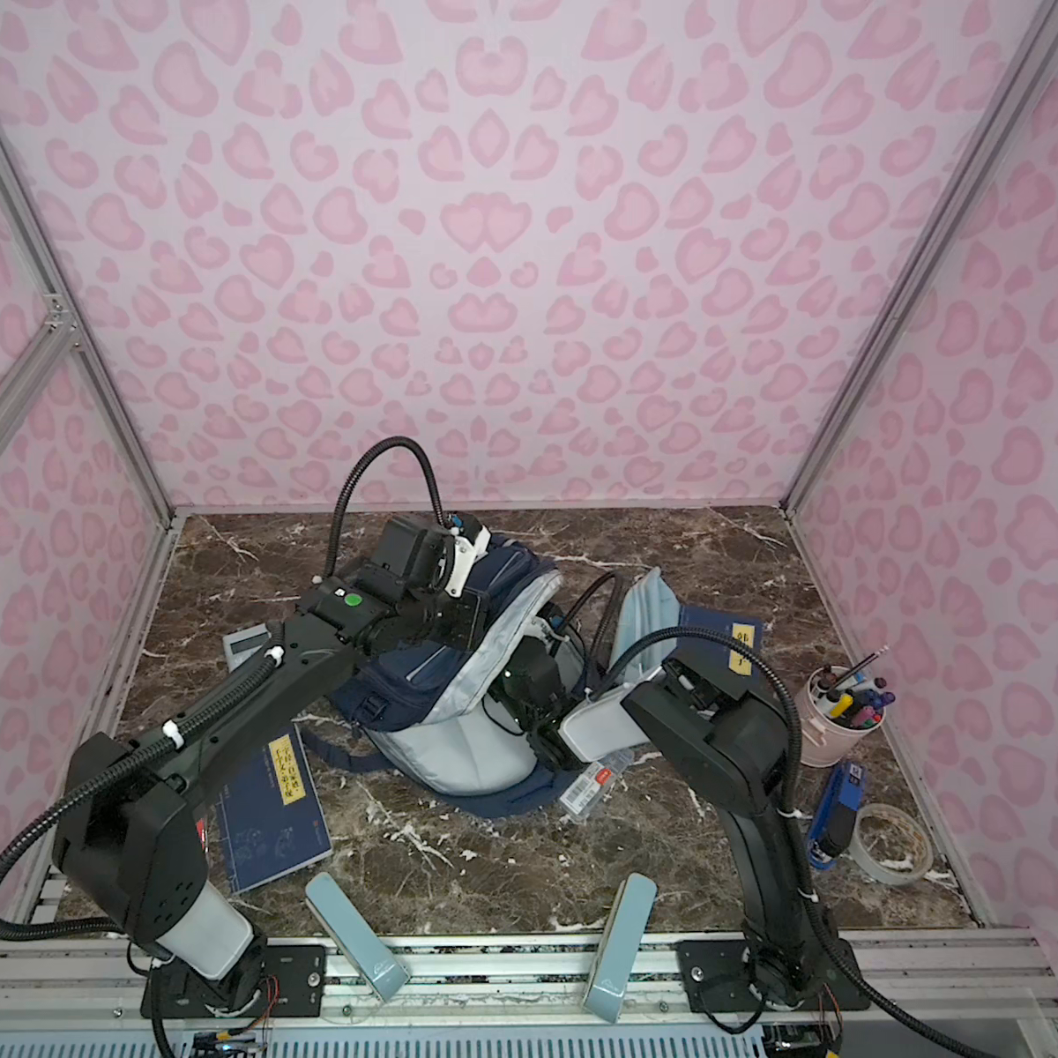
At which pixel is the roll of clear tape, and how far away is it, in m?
(892, 845), 0.844 m
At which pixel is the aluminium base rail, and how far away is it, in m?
(503, 976), 0.765 m
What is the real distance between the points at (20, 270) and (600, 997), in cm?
113.4
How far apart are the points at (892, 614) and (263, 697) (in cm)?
97.4
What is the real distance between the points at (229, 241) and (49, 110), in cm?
23.2
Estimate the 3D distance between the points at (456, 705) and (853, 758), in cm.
58.9
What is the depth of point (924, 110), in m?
0.784
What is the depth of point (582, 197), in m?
0.870
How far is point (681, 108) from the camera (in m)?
0.796
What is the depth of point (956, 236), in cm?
85.8
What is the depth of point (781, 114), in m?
0.796
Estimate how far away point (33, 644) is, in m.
0.908
